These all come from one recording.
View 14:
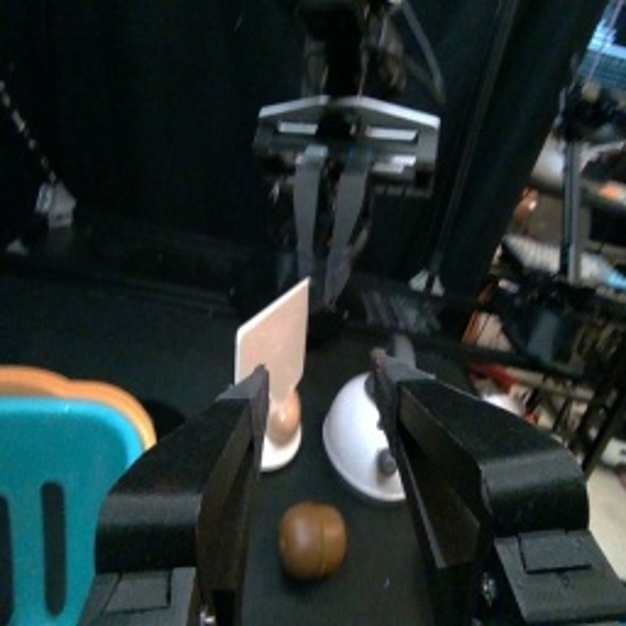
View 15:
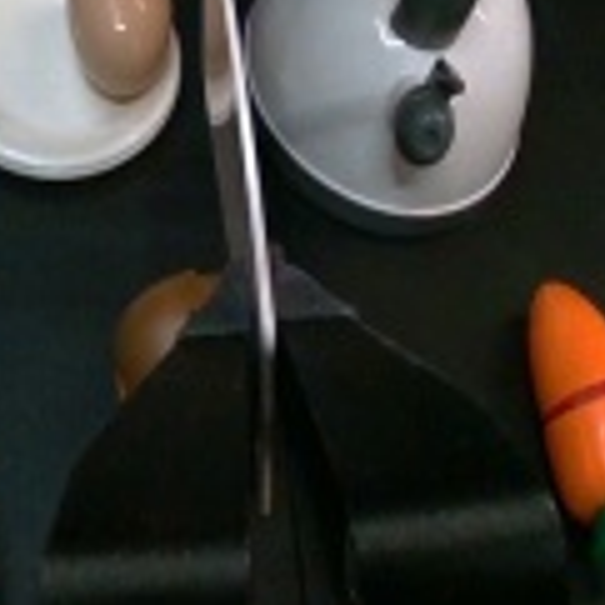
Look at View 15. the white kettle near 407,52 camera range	303 mm
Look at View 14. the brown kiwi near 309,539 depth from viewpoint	341 mm
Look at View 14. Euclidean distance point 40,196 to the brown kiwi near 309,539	749 mm
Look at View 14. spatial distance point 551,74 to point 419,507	862 mm
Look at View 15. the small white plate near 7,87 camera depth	325 mm
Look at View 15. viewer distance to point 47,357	285 mm
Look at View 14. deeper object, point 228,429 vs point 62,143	point 62,143
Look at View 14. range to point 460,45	780 mm
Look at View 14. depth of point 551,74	734 mm
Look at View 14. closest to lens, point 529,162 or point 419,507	point 419,507
